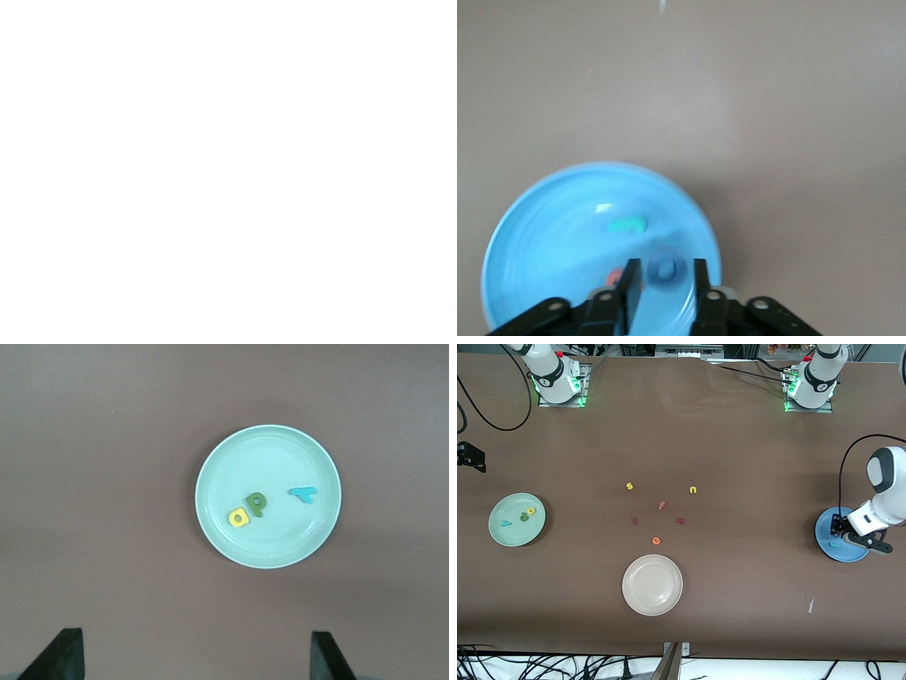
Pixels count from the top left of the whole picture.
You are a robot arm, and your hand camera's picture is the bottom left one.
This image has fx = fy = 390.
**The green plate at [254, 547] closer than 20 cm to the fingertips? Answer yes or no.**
no

